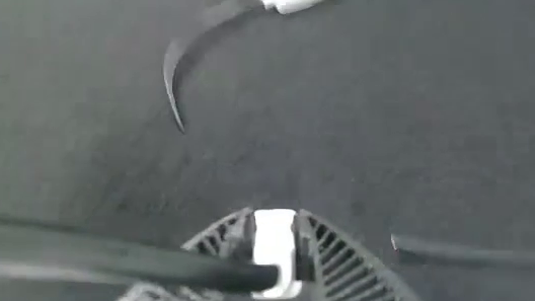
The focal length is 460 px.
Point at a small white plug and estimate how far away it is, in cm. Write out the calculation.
Pixel: (277, 253)
Endpoints: (252, 254), (295, 254)
Span in pixels = 295 − 252 = 43 px
Actual span ≈ 1.0 cm
Depth = focal length × actual span / span in pixels = 460 × 1.0 / 43 = 10.7 cm
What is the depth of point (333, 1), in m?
0.292
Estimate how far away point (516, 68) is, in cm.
25.4
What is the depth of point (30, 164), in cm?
24.3
